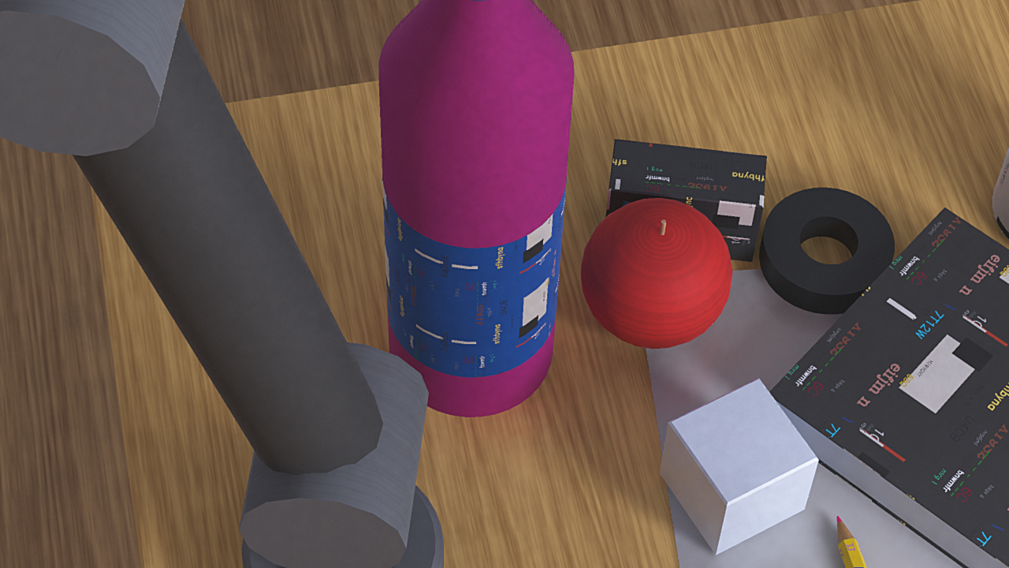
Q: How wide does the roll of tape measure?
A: Approximately 0.070 meters.
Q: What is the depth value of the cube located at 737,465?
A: The cube located at 737,465 sits about 1.079 meters away.
